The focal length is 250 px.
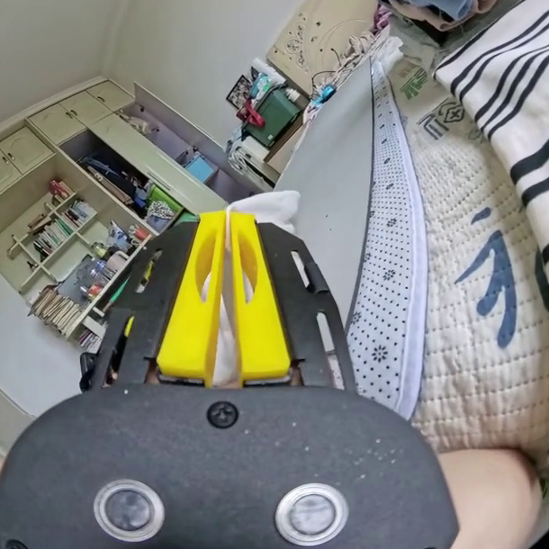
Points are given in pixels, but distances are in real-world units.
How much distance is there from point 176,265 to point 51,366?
2798mm

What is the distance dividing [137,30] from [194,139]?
5.136 feet

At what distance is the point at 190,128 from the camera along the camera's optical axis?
255.8 cm

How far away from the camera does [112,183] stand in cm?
204.7

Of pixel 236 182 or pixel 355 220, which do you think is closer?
pixel 355 220

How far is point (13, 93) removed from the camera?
3.527 feet

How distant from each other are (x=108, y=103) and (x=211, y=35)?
155.9 cm

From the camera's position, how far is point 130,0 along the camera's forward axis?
1.309 meters

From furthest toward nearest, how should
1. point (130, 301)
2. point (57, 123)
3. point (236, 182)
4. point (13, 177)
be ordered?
1. point (236, 182)
2. point (57, 123)
3. point (13, 177)
4. point (130, 301)

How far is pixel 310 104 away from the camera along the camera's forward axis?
61.63 inches

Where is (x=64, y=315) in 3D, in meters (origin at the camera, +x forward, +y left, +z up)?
(1.573, 1.627, -0.426)

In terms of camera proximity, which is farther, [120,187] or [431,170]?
[120,187]

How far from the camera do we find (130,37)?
1696 millimetres

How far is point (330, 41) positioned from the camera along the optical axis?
1.424m

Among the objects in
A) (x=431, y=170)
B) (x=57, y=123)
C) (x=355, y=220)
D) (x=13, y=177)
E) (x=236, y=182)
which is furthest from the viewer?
(x=236, y=182)

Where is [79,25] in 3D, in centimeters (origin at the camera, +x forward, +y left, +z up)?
(115.4, 189.1, 243.9)

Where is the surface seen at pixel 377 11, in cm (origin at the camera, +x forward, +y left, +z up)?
(106.7, -85.9, 171.2)

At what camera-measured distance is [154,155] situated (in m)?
2.368

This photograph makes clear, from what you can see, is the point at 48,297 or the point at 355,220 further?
the point at 48,297

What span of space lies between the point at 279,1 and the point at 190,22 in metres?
0.958

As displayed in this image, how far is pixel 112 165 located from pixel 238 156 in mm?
1426

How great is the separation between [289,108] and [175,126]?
1.666 m

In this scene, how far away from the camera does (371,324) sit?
0.171 meters
